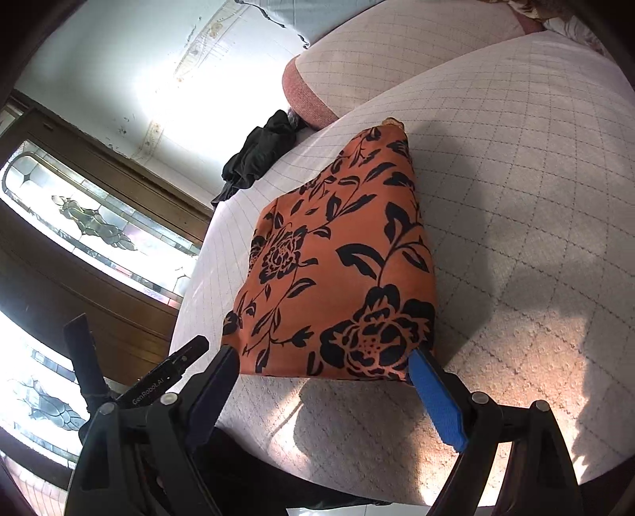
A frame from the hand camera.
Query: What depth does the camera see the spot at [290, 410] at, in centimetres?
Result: 21.5
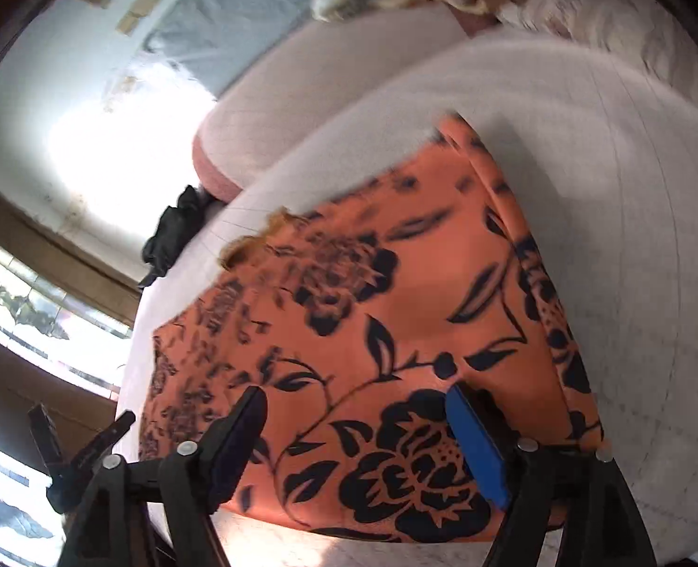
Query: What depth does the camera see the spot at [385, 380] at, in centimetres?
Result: 12.4
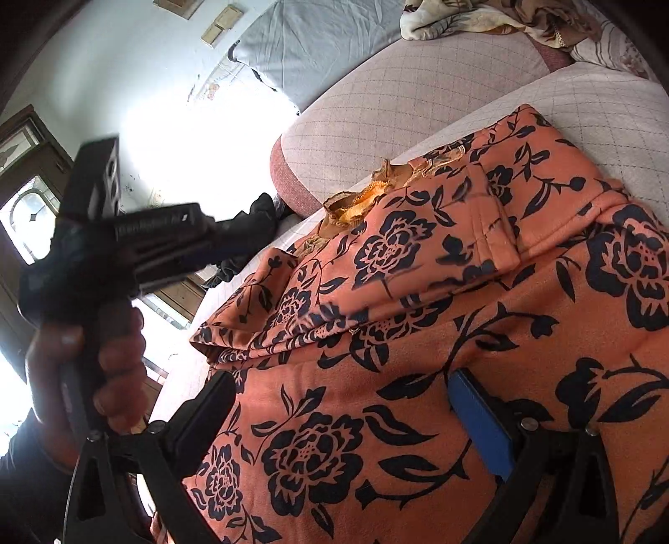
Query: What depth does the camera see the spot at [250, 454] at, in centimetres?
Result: 15.6
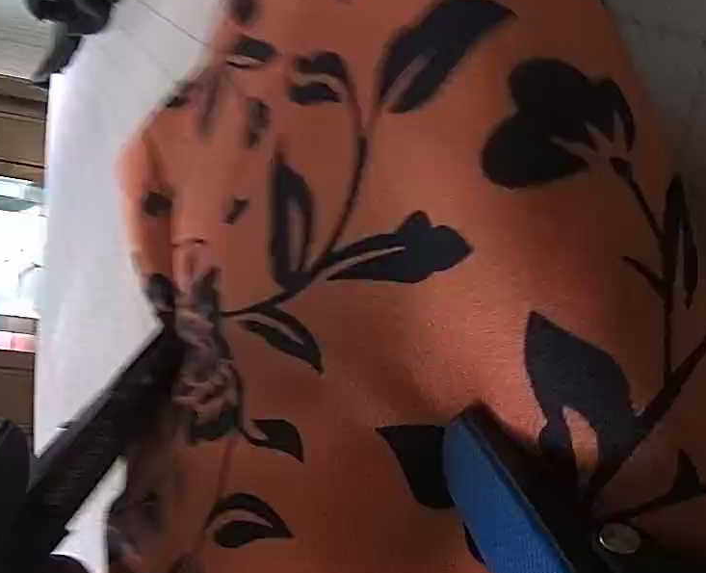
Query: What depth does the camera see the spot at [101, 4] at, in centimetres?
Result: 53.3
